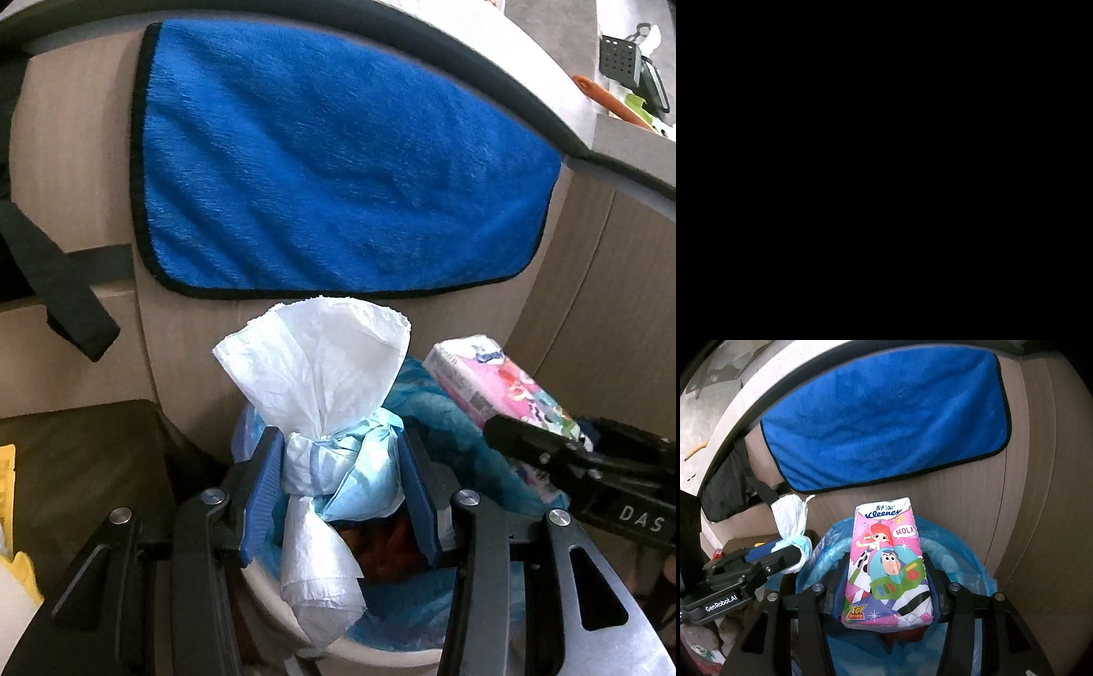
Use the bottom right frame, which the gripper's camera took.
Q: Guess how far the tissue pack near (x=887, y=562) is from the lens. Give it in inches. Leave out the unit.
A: 3.9
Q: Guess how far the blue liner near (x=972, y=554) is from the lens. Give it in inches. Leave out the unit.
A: 6.6
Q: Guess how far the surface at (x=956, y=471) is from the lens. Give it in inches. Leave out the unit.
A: 8.0
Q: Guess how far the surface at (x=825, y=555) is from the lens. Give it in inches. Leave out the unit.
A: 9.0
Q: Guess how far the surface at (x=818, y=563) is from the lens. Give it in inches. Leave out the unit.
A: 8.6
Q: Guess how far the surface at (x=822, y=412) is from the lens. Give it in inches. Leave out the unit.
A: 6.3
